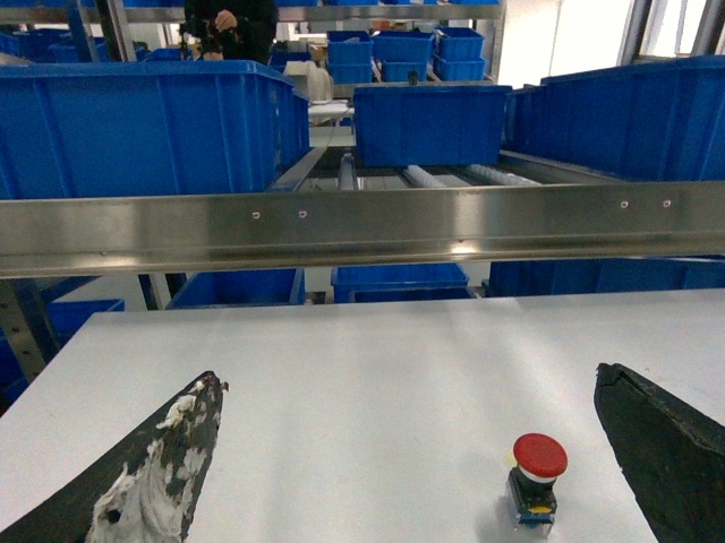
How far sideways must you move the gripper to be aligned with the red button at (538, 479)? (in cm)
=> 11 centimeters right
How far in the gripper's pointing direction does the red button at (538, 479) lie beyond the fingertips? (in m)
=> 0.13 meters
